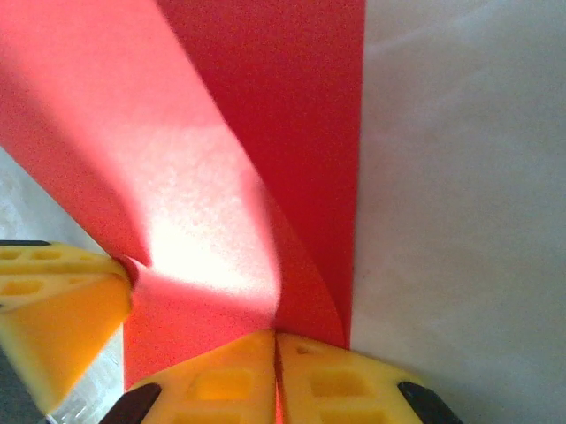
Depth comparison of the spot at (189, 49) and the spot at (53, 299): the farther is the spot at (53, 299).
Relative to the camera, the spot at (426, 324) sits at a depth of 64mm.
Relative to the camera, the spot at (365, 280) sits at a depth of 69mm.
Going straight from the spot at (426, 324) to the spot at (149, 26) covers 85mm.
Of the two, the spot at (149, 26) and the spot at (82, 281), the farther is the spot at (82, 281).
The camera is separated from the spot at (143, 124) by 92mm.
